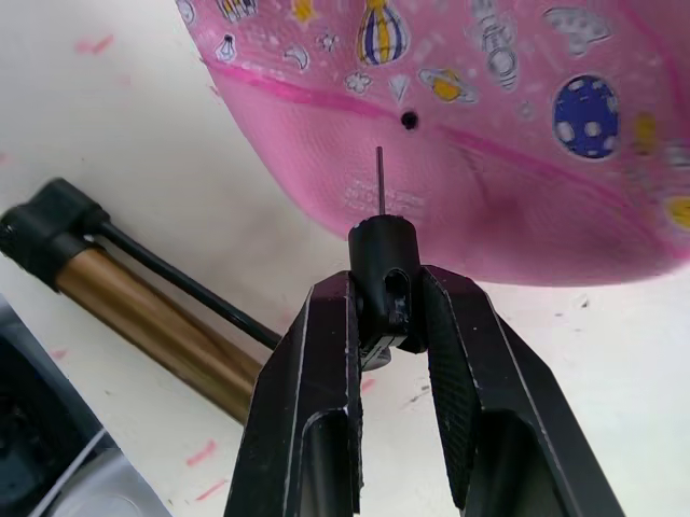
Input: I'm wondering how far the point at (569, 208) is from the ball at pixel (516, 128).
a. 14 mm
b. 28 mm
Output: b.
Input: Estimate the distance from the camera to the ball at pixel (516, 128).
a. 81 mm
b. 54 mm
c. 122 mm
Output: c.
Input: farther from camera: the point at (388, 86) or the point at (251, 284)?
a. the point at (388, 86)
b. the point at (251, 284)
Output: b.
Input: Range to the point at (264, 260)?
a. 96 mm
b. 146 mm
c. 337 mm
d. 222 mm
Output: d.
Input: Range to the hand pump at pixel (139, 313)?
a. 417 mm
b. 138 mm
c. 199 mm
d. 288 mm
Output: c.
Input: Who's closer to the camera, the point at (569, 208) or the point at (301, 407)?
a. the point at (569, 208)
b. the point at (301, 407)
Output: b.
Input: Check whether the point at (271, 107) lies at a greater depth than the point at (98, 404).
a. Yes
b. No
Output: b.
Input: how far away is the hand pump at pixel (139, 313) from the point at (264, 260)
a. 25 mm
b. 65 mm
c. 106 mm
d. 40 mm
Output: b.
